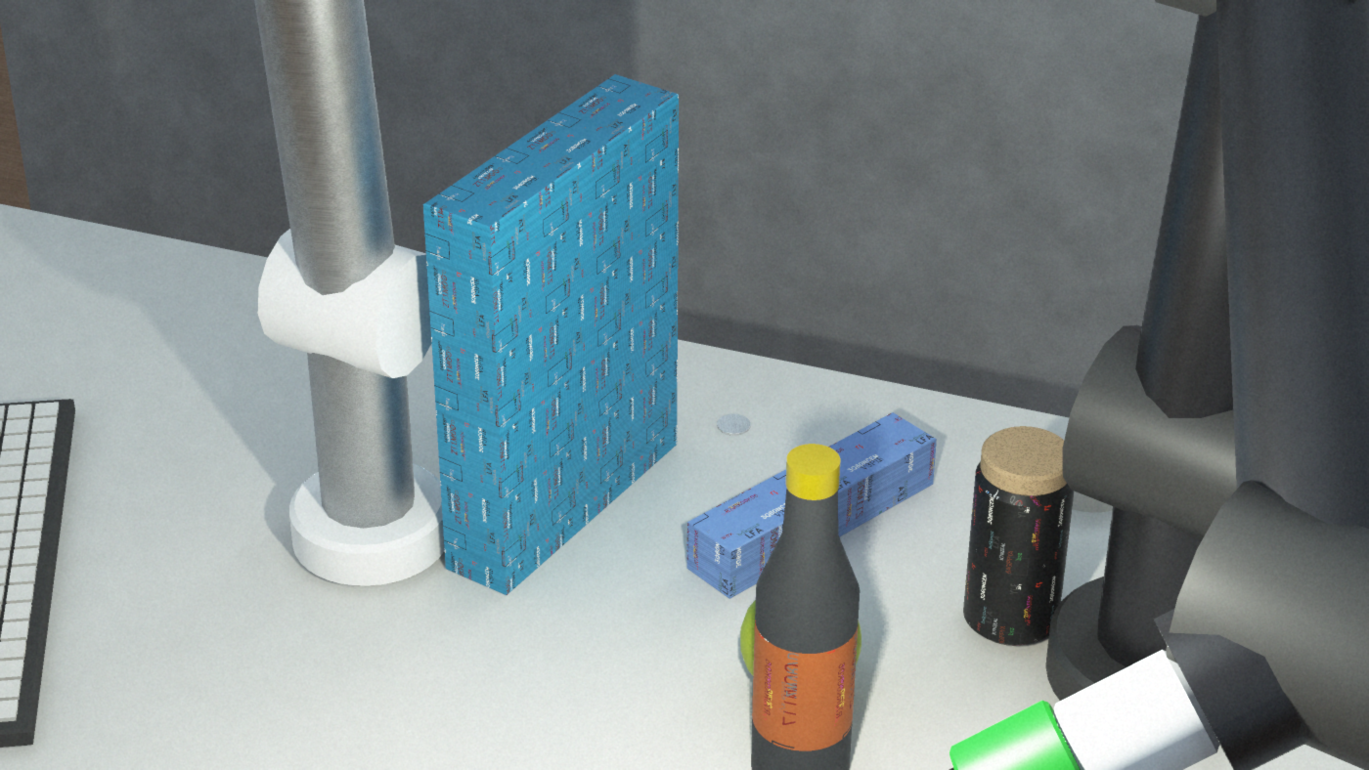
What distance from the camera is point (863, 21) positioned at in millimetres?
2103

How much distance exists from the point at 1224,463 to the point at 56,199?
1470 mm

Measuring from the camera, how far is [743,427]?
1807 mm

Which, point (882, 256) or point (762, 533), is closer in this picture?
point (762, 533)

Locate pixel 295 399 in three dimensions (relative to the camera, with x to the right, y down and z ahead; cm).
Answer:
(-28.6, 1.0, 183.7)

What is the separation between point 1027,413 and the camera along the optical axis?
1.827 m

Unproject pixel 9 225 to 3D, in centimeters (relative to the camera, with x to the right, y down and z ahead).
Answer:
(-55.1, -13.1, 204.0)

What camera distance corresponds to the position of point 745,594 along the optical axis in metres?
1.654

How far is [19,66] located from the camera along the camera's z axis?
8.018 feet

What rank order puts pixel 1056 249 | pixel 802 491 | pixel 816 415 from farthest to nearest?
pixel 1056 249, pixel 816 415, pixel 802 491

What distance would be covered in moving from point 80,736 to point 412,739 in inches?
8.03

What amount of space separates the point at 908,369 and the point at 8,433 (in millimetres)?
855

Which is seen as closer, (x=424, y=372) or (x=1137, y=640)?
(x=1137, y=640)

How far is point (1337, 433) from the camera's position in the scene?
1152 mm

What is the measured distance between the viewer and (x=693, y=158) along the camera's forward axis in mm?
2235

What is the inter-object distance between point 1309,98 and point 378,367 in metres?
0.608

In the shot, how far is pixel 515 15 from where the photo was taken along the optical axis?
2217mm
